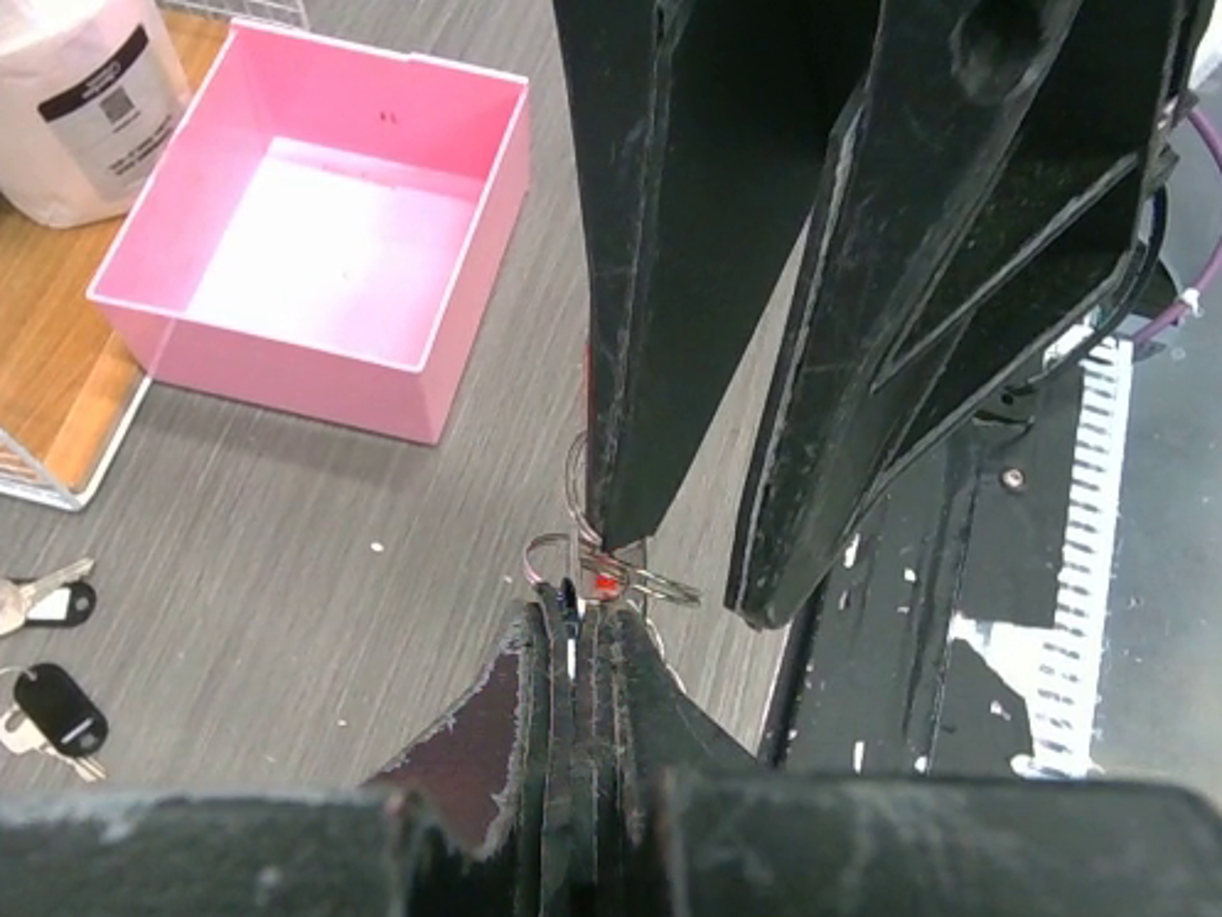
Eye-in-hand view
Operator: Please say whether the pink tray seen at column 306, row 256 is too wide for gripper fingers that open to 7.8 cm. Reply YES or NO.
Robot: YES
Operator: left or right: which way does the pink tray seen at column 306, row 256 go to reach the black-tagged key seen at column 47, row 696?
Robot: left
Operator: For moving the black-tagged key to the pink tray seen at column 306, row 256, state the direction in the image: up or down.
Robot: up
